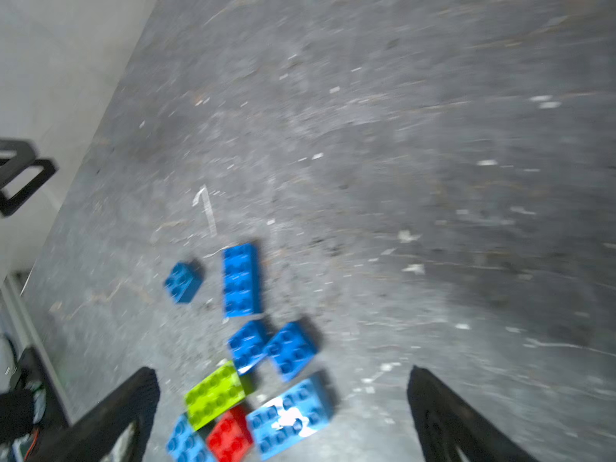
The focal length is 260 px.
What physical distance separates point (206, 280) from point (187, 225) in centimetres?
7.5

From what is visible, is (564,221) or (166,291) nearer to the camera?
(564,221)

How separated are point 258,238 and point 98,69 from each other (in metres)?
0.516

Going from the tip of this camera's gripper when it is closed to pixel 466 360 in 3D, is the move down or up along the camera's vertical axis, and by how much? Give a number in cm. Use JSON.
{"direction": "down", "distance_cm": 3.0}

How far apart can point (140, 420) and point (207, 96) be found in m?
0.370

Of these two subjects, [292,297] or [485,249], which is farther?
[292,297]

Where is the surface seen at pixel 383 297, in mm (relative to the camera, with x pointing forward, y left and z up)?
(211, -59, -49)

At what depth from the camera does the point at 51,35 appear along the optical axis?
0.411 meters

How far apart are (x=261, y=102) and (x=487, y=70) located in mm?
220

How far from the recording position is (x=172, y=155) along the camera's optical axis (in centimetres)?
35.5

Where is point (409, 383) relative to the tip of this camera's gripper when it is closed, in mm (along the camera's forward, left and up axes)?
(3, -44, -1)

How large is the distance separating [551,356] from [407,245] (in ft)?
0.330

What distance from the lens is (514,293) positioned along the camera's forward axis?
0.595 ft

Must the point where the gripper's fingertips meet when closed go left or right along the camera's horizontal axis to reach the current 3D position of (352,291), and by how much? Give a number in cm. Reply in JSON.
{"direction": "right", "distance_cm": 4.3}

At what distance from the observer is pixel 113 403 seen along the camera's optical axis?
7.0cm

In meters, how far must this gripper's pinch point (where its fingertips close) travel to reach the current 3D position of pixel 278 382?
0.155

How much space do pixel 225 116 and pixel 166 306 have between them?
23.4 centimetres

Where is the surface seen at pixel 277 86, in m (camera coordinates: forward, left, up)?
(0.305, 0.038, 0.160)

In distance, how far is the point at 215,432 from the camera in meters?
0.222

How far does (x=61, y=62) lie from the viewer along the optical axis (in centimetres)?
43.2

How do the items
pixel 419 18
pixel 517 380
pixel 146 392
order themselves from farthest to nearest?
pixel 419 18 > pixel 517 380 > pixel 146 392

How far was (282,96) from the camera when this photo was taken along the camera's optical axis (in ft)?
0.978

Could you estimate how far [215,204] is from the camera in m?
0.302

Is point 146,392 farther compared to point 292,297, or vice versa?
point 292,297

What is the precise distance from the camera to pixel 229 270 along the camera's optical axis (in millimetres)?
256

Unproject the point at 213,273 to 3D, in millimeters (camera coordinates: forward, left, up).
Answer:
(281, 106, -44)

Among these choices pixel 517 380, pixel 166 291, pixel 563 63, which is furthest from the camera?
pixel 166 291
